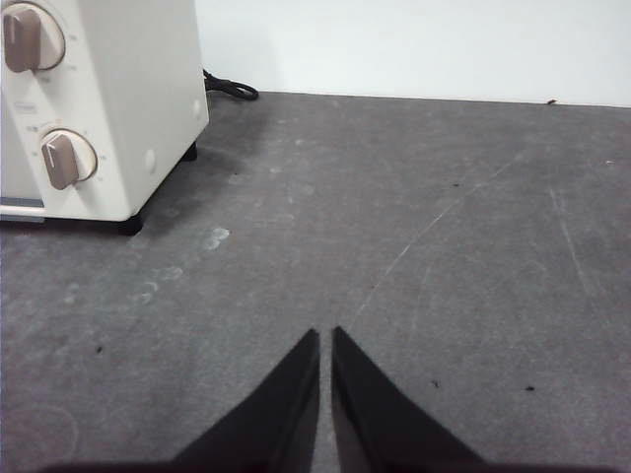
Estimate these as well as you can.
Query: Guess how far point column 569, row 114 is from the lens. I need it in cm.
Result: 63.4
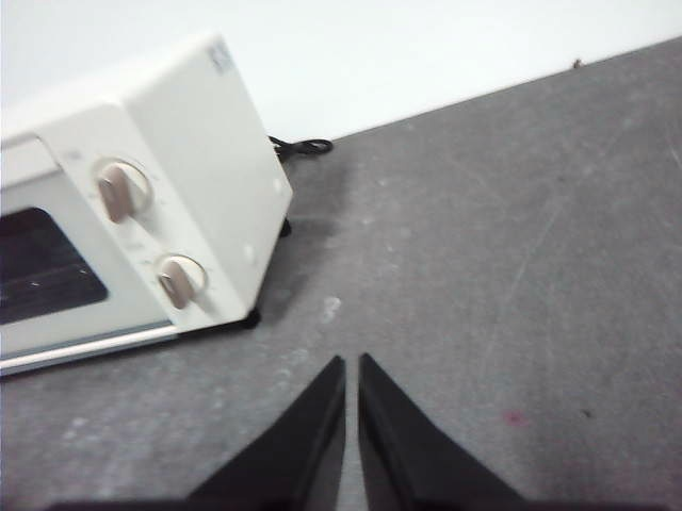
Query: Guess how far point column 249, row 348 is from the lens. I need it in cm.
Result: 38.0
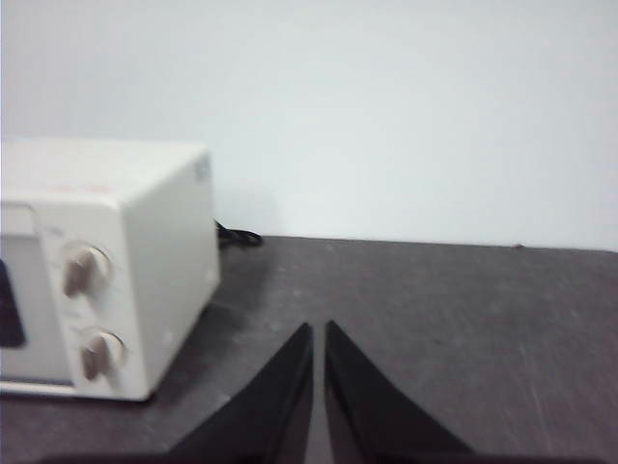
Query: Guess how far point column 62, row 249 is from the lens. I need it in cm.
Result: 31.0
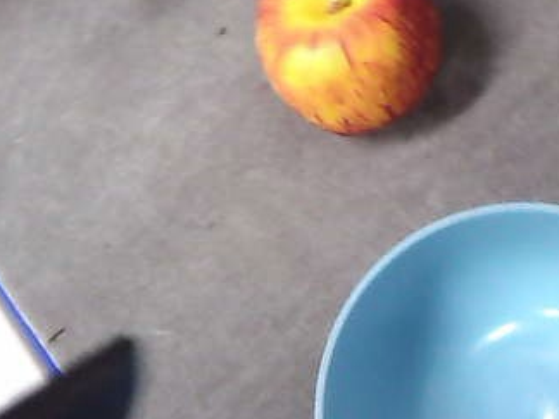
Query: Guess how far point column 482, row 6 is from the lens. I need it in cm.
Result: 32.9
